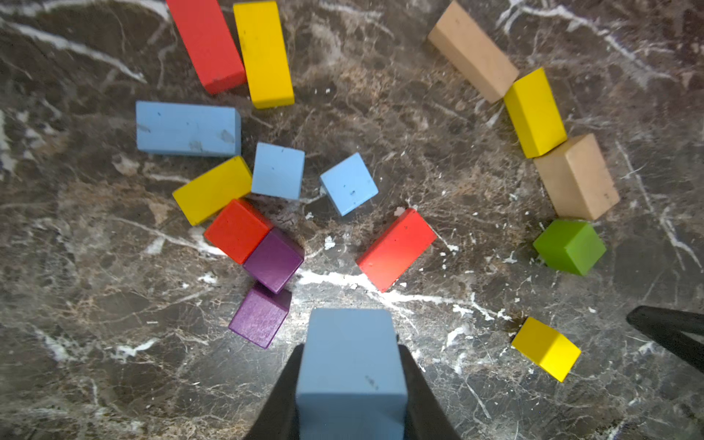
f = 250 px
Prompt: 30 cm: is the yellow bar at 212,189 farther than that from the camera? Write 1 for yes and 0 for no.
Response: 0

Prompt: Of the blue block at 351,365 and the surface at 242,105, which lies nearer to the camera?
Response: the blue block at 351,365

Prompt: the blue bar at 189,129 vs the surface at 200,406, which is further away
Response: the surface at 200,406

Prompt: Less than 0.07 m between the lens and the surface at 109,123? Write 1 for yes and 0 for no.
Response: 0

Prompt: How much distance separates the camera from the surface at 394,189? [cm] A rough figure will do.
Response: about 20 cm

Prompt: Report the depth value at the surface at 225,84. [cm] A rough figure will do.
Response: about 17 cm

